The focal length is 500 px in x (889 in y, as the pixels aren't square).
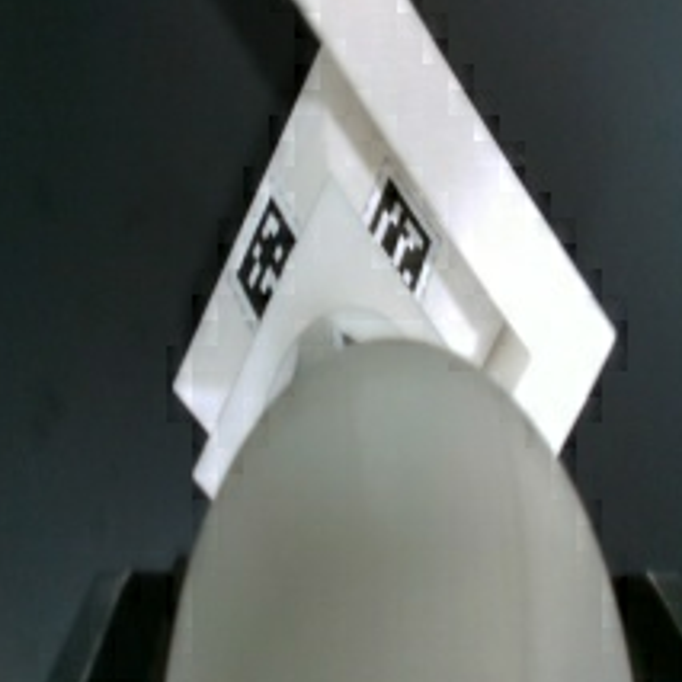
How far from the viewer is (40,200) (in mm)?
185

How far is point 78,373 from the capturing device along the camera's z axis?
0.194 metres

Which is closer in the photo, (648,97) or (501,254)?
(501,254)

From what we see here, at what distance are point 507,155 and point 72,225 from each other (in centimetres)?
16.0

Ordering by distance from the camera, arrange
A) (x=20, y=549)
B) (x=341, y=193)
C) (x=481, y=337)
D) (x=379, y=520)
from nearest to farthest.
1. (x=379, y=520)
2. (x=341, y=193)
3. (x=481, y=337)
4. (x=20, y=549)

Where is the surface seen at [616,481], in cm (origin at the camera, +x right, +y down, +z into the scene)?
(11.1, 3.2, 20.2)

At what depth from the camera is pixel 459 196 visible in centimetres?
15.8

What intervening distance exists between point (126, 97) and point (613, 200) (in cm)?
17.9

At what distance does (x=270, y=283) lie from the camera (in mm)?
173

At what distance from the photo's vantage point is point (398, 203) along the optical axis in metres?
0.174

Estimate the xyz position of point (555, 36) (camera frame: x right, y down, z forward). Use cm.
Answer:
(7.7, -6.1, 18.0)

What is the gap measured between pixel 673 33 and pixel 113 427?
0.734ft

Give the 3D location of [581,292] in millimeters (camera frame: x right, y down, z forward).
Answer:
(78, -9, 164)

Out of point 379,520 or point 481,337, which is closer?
point 379,520

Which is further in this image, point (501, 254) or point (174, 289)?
point (174, 289)

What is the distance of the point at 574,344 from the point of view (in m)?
0.166

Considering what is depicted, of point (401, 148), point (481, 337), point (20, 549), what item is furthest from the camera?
point (20, 549)

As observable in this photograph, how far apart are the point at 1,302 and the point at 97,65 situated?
0.062 m

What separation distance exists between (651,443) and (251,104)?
0.565 feet

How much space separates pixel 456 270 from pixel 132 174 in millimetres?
118

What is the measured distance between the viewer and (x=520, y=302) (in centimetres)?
16.3

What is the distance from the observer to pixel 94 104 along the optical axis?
181 millimetres

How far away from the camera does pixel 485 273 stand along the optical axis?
162 millimetres
